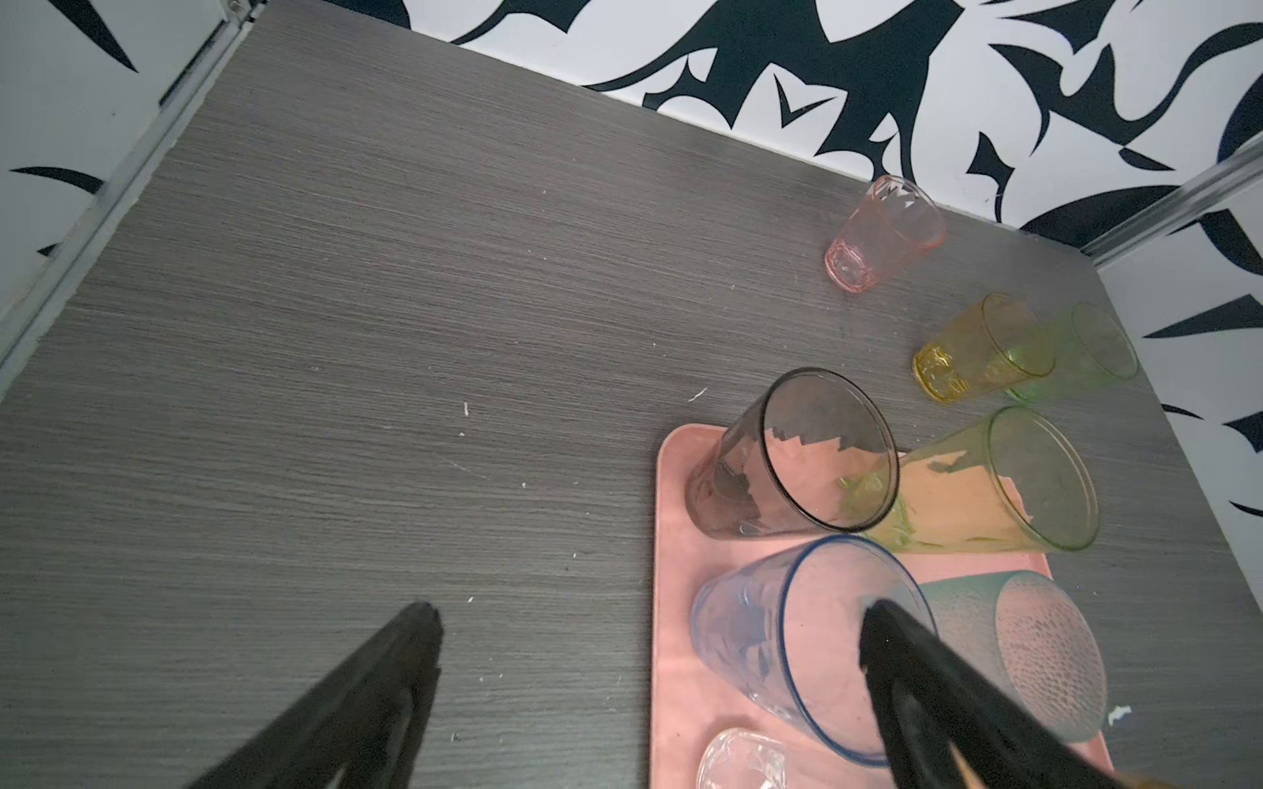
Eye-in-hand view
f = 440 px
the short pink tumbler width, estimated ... 7.4 centimetres.
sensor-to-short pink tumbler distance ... 45.7 centimetres.
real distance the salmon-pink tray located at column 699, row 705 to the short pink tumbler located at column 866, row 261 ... 40.4 centimetres.
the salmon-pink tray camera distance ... 28.9 centimetres.
